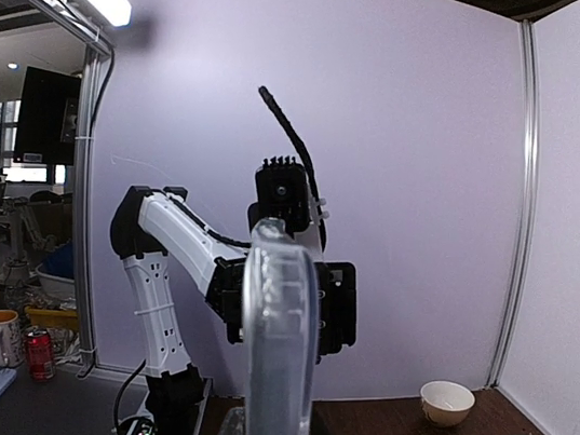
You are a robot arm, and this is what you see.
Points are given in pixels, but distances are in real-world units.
**Give an estimate of the distance between pixel x=566, y=73 and pixel x=54, y=205.**
1480 mm

**How far is pixel x=538, y=54 away from pixel x=10, y=123?**
4483 mm

**Between pixel x=538, y=54 and pixel x=140, y=304, what's closest to the camera?**
pixel x=140, y=304

**Which of pixel x=566, y=73 and pixel x=54, y=205 is at the greater distance from the camera?**
pixel x=54, y=205

**What is the depth value of pixel x=253, y=143?**
712 mm

